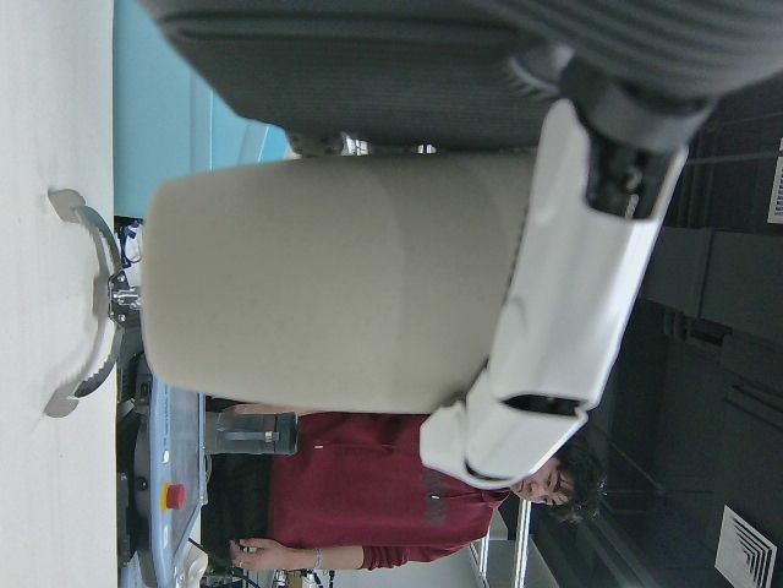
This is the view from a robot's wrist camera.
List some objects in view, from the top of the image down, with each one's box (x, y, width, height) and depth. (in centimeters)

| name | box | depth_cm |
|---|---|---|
| light blue plastic panel | [114, 0, 174, 218] | 52.3 |
| red emergency stop button | [165, 484, 21, 26] | 66.2 |

